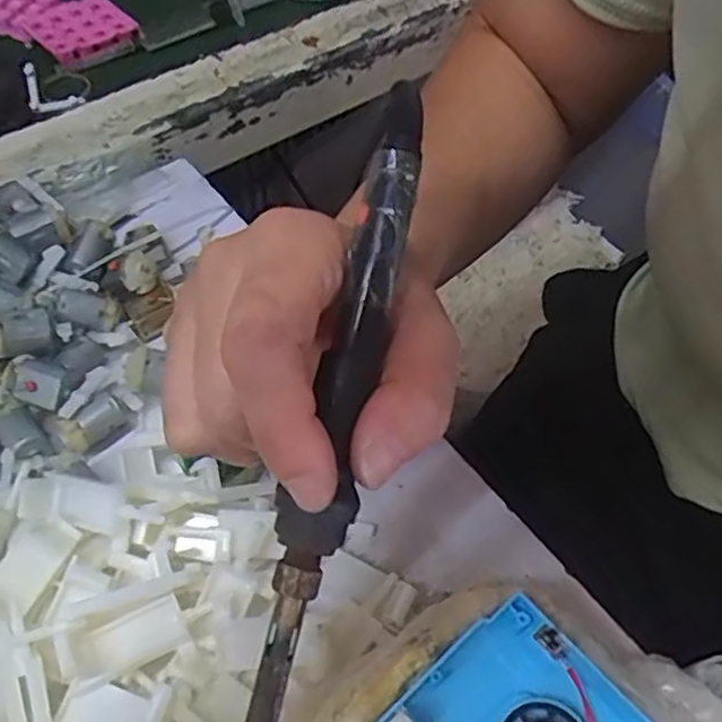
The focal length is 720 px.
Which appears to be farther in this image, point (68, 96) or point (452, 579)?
point (68, 96)

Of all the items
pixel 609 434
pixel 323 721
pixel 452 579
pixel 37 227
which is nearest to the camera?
pixel 323 721

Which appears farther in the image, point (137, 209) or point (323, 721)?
point (137, 209)

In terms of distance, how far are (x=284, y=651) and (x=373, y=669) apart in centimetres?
4.9

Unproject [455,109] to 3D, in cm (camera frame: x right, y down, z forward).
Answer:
(4.6, -12.3, 35.5)

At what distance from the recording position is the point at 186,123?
1.377 ft

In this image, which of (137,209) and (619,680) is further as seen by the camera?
(137,209)

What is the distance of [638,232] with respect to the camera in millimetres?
1126

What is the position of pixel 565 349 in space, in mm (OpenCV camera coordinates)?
(144, -8, 509)

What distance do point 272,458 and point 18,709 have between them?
0.452 ft

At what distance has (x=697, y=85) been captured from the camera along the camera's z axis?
0.836 ft

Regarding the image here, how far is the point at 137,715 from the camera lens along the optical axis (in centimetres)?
23.5

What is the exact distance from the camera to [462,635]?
0.758ft

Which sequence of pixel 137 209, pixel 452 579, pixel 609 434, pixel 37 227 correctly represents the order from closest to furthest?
pixel 452 579 < pixel 37 227 < pixel 137 209 < pixel 609 434

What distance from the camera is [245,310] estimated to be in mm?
177

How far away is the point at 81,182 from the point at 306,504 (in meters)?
0.281

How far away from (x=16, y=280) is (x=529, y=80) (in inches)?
10.41

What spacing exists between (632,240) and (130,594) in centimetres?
104.8

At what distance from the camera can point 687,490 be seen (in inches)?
14.60

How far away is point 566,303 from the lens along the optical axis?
517 millimetres

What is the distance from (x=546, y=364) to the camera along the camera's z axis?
509 millimetres

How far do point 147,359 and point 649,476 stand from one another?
31.7cm

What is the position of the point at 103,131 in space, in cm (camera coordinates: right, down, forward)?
(-14.4, -12.8, 40.1)
